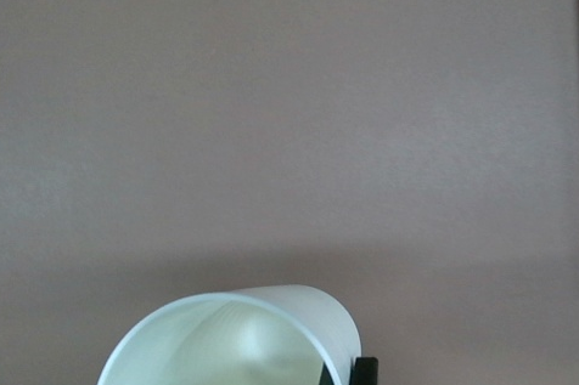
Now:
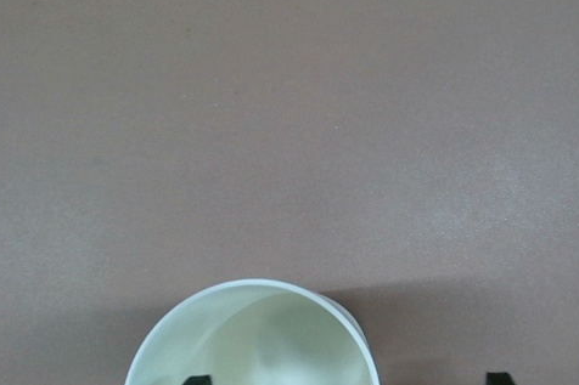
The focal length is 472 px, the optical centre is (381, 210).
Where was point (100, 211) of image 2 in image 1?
[156, 133]
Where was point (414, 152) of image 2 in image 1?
[379, 96]
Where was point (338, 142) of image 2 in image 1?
[326, 87]
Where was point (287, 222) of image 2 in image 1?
[290, 143]
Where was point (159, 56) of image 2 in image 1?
[194, 19]
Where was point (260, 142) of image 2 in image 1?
[271, 86]
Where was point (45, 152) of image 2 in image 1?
[112, 89]
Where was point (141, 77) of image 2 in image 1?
[181, 34]
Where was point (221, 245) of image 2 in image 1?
[244, 158]
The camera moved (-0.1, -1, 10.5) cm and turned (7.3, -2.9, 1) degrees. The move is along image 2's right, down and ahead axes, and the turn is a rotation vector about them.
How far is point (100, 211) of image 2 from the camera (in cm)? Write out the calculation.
Same point in image 1: (156, 133)
Lens distortion: small
Corrected for the turn = (156, 133) rotated by (-7.3, 2.9, -1) degrees = (186, 198)
Disparity in x = 186 - 100 = 86 px
Pixels from centre = 186 - 381 = -195 px
Depth = (focal length × move right - pixels from centre × move ahead) / disparity = (472 × (-0.1) - (-195) × 10.5) / 86 = (-47.2 - (-2047.5)) / 86 = 2000.3 / 86 = 23.3 cm
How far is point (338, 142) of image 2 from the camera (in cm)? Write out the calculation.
Same point in image 1: (326, 87)
Lens distortion: small
Corrected for the turn = (326, 87) rotated by (-7.3, 2.9, -1) degrees = (350, 151)
Disparity in x = 350 - 338 = 12 px
Pixels from centre = 350 - 381 = -31 px
Depth = (focal length × move right - pixels from centre × move ahead) / disparity = (472 × (-0.1) - (-31) × 10.5) / 12 = (-47.2 - (-325.5)) / 12 = 278.3 / 12 = 23.2 cm
